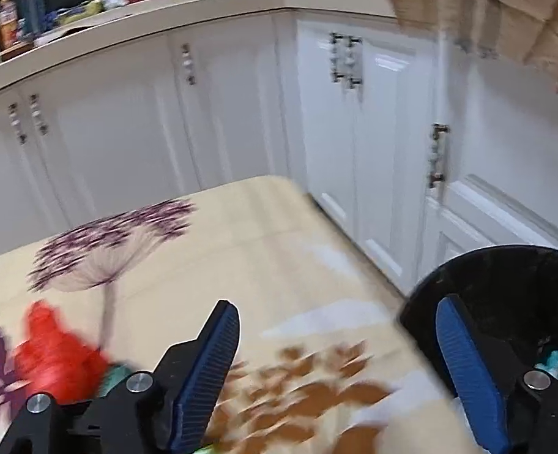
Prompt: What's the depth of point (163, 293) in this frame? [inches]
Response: 10.4

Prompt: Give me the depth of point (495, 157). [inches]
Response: 19.0

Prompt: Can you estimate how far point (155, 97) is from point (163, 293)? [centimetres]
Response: 85.4

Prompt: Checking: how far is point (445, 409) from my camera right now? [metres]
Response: 0.163

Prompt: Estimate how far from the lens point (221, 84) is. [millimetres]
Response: 1015

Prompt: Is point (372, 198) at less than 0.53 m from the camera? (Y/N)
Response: N

